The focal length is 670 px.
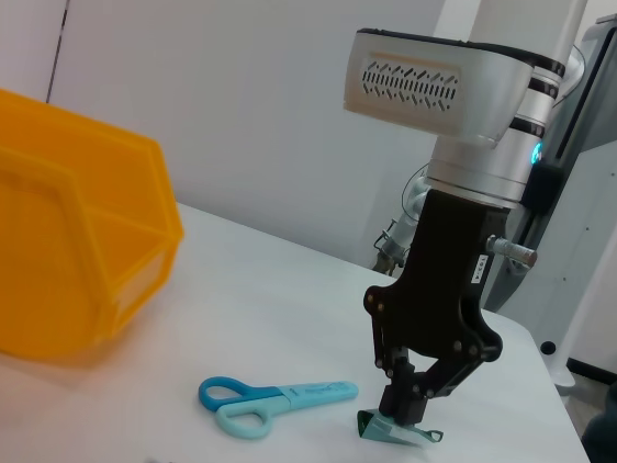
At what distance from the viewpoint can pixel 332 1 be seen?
0.736m

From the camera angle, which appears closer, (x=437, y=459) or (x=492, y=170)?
(x=492, y=170)

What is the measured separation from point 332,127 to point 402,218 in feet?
4.010

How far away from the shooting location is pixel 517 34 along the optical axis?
33.0 cm

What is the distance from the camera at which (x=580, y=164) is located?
1.871 m

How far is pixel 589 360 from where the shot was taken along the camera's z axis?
2.698m

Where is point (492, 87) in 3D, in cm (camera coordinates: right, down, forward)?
(8.4, -6.6, 30.7)

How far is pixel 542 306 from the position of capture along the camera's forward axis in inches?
77.16

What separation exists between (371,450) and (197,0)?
1.777ft

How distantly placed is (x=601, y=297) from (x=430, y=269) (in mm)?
2516

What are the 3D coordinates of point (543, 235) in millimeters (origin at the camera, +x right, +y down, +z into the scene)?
(678, 11, 1929)

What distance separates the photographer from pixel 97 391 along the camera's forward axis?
0.379 metres

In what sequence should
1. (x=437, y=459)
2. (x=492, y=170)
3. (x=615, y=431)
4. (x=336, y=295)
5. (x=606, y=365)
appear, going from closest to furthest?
(x=492, y=170) < (x=437, y=459) < (x=336, y=295) < (x=615, y=431) < (x=606, y=365)

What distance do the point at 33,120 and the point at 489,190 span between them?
31.0cm

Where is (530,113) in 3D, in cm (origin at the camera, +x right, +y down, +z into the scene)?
(11.1, -5.9, 33.5)

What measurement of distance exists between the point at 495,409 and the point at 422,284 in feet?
0.643

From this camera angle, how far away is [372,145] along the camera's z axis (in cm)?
77.3

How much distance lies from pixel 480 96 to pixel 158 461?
0.238 meters

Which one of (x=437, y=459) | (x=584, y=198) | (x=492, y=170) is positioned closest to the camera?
(x=492, y=170)

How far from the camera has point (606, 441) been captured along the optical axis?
1401 mm

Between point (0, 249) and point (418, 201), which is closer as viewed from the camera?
point (0, 249)

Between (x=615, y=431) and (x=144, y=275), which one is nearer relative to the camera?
(x=144, y=275)

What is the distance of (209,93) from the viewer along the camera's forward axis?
0.775 m
